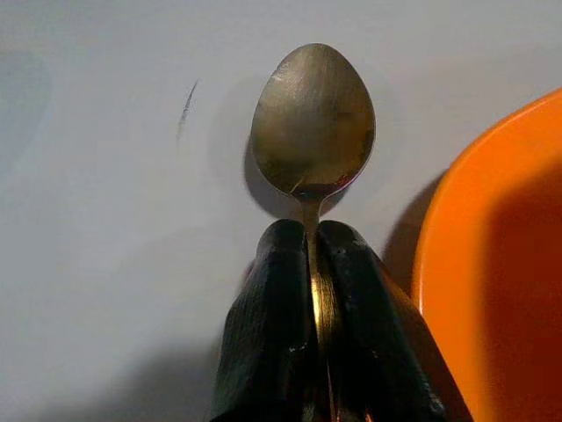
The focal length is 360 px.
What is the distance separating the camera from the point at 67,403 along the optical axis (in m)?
0.115

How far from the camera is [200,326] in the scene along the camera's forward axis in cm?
12.0

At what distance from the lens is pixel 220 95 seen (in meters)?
0.153

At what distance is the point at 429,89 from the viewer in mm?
144

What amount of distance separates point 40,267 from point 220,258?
70mm

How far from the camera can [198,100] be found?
0.154 meters

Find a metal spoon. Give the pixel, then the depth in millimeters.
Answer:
(313, 122), 118 millimeters

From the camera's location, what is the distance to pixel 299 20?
0.541 ft

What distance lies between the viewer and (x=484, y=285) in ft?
0.353

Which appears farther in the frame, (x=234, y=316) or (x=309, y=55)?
(x=309, y=55)

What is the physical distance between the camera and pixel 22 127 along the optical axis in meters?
0.169

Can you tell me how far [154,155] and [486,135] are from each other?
0.121 m

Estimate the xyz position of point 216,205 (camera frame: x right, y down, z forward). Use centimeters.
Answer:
(-2.5, -0.1, 13.7)

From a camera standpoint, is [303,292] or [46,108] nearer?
[303,292]

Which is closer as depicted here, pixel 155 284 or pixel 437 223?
pixel 437 223

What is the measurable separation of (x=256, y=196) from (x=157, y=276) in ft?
0.152

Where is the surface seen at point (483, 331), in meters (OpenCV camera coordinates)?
(0.060, 0.036, 0.104)

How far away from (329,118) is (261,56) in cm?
6.0
